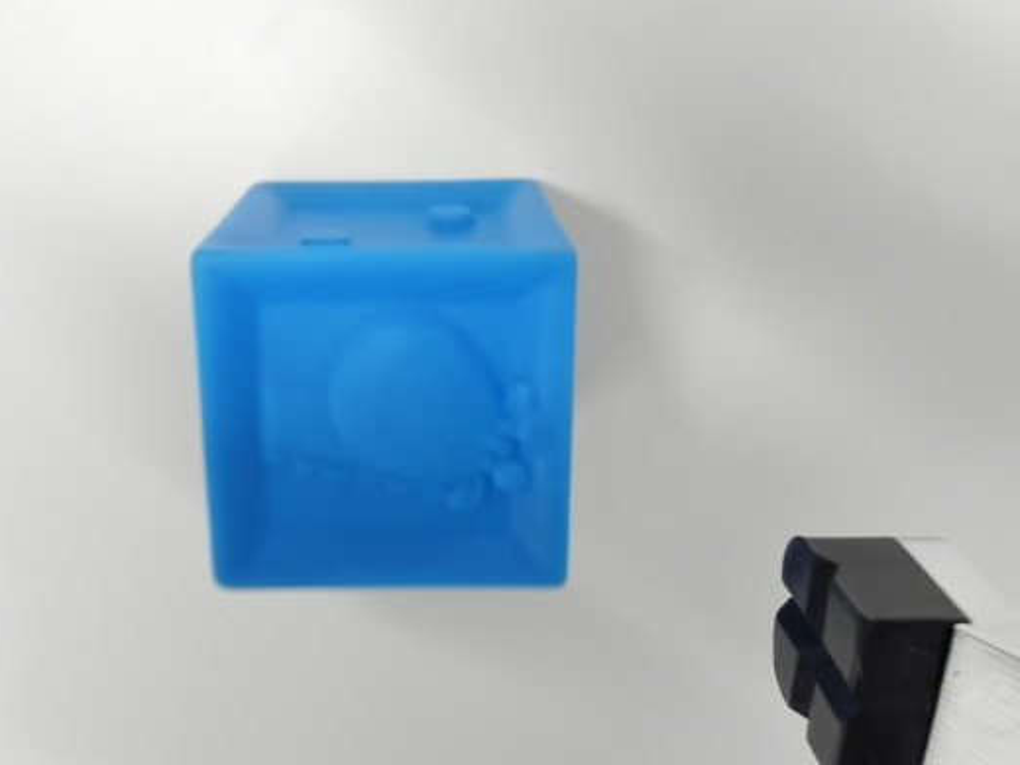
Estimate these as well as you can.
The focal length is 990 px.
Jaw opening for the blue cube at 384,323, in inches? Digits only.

2.1

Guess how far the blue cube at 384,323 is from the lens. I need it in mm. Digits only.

144

